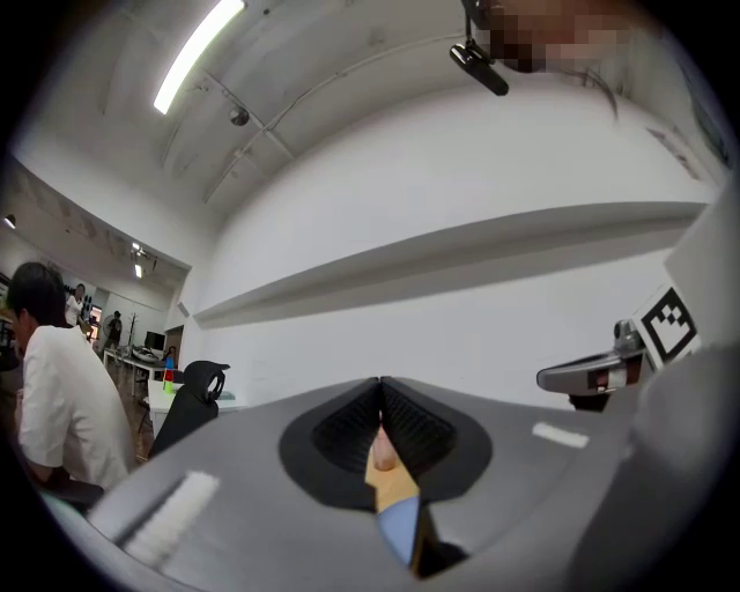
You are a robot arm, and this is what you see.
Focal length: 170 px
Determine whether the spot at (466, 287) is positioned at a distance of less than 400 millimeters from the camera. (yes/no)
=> No.
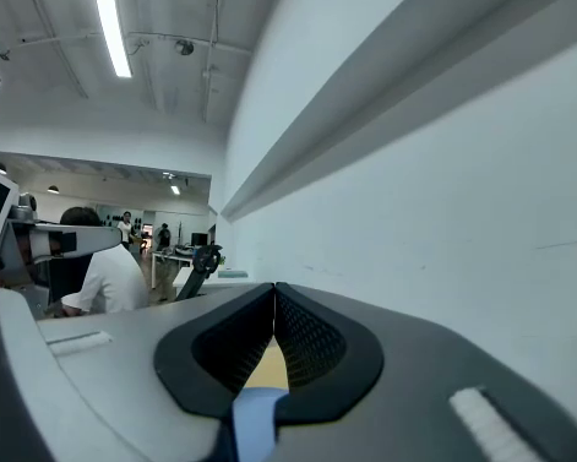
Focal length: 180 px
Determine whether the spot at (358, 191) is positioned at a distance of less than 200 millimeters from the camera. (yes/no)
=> No.
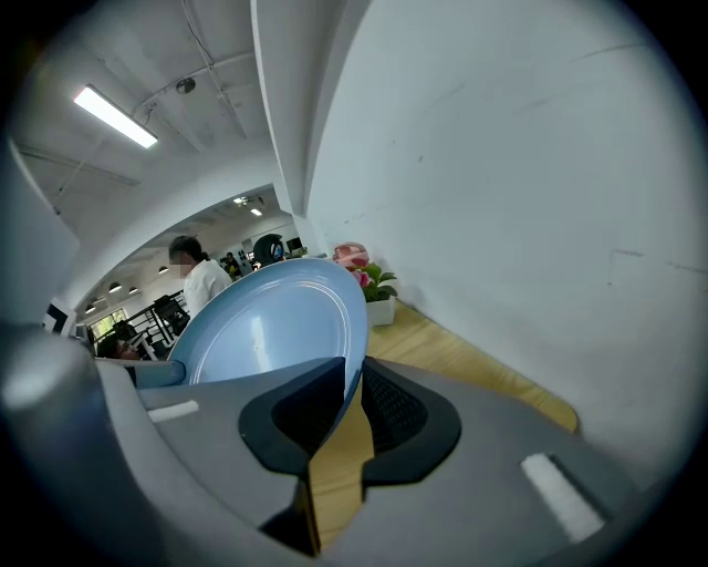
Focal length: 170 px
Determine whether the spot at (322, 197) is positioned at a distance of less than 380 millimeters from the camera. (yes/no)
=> No.
